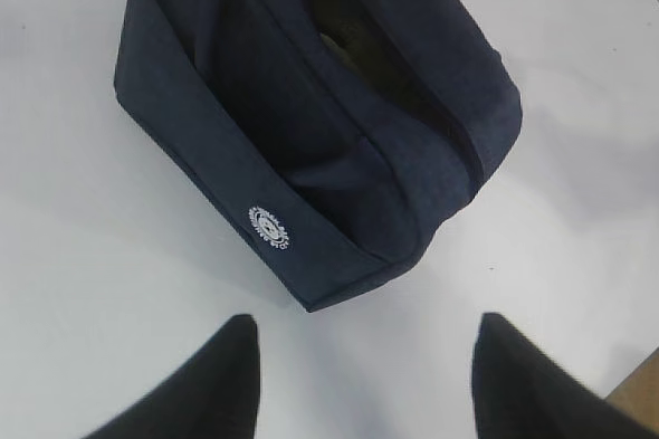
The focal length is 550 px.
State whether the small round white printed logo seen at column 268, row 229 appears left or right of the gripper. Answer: Left, I think.
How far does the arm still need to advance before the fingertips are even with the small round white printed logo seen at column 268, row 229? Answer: 222 millimetres ahead.
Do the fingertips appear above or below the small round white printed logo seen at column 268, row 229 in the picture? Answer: The fingertips appear below the small round white printed logo seen at column 268, row 229 in the picture.
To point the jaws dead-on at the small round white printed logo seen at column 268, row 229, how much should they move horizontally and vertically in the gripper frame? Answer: It's 61 millimetres left and 67 millimetres down.
